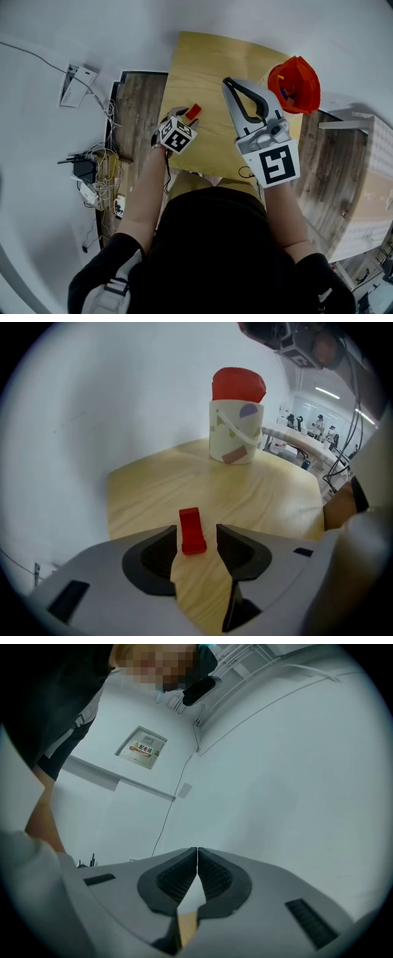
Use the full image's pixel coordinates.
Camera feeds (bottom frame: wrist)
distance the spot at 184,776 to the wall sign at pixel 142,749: 24.9 inches
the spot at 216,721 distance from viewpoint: 46.3 inches
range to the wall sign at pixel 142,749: 37.7 inches
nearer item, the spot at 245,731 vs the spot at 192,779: The spot at 245,731
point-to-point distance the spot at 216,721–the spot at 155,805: 59.7 inches
